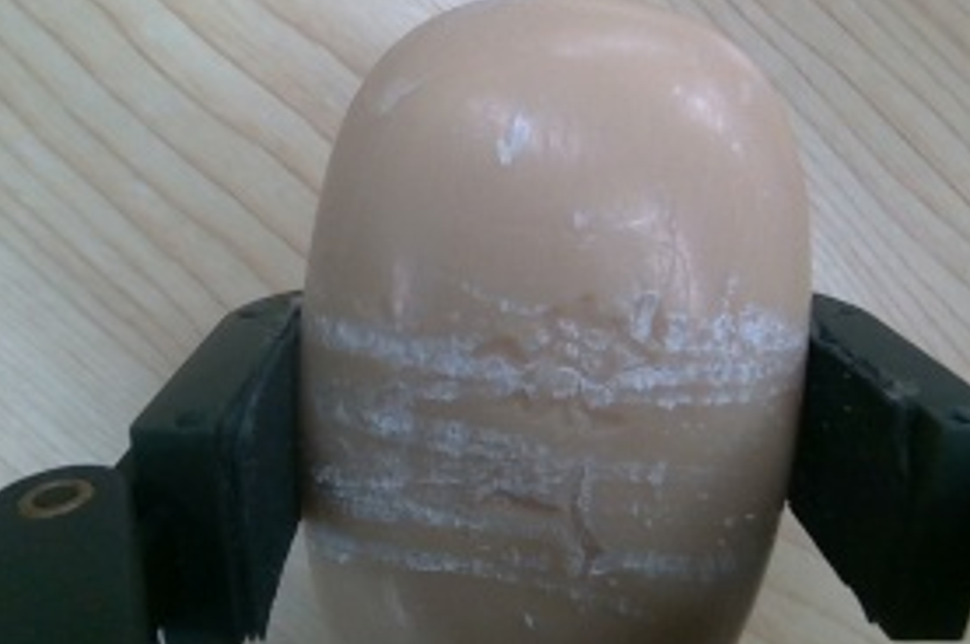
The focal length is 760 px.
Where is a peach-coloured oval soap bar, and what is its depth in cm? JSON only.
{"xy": [555, 306], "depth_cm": 7.4}
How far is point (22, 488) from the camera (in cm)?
6.6
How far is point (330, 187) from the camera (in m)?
0.08
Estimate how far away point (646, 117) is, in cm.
7.4
